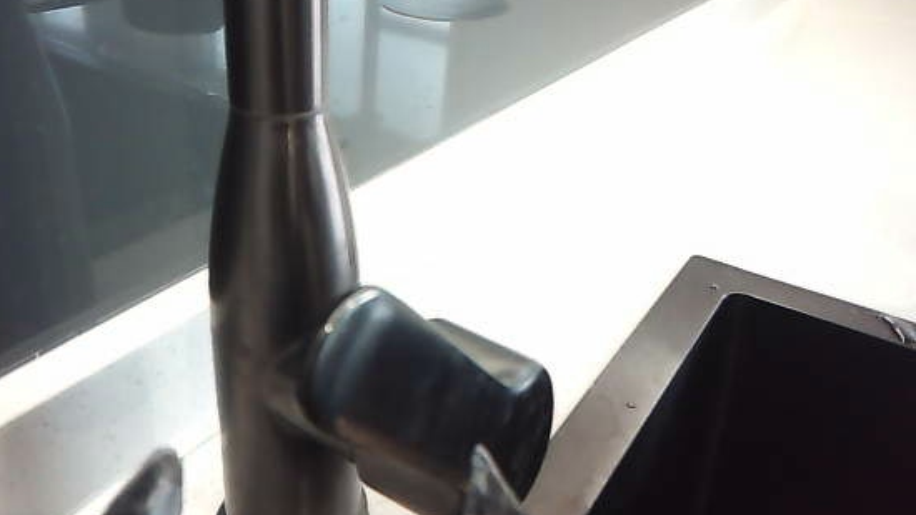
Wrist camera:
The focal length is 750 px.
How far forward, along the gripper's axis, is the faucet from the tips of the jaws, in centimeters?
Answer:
5.9 centimetres
